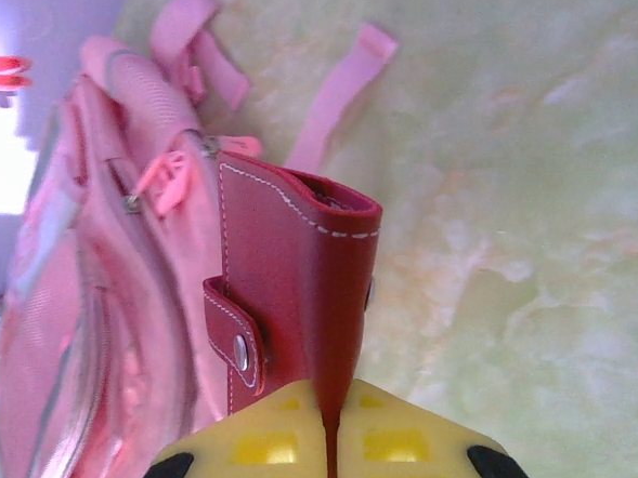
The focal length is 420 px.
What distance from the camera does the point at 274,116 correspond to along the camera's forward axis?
282mm

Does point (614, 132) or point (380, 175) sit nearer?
point (614, 132)

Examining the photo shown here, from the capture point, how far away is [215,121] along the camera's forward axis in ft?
1.061

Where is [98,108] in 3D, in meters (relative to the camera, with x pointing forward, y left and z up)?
(0.303, 0.160, 0.094)

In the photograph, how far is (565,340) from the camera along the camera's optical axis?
0.569ft

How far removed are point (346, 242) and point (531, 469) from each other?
0.572 ft

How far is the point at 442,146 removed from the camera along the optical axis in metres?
0.206

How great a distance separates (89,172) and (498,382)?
0.915 ft

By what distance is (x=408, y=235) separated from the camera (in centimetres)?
22.0

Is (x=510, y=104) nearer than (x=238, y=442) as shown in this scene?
No

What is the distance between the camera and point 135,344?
0.715ft

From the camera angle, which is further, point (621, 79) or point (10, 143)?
point (10, 143)

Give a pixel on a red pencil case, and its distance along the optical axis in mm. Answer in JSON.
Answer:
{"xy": [297, 279], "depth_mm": 88}

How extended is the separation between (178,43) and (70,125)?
101 mm

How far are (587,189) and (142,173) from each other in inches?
9.73

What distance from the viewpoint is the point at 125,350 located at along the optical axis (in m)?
0.216

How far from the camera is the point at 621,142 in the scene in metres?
0.159

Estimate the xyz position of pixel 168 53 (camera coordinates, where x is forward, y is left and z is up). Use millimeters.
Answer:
(308, 111, 137)
